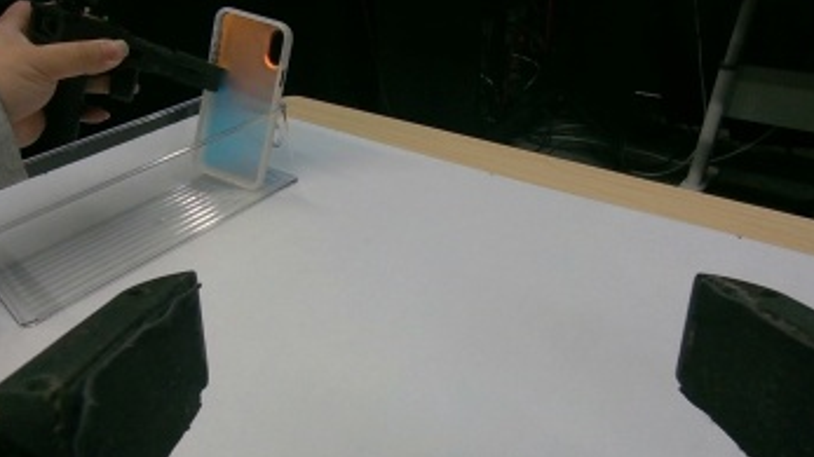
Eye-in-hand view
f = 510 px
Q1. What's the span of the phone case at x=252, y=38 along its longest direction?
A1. 14.5 cm

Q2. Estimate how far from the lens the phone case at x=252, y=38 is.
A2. 44.1 cm

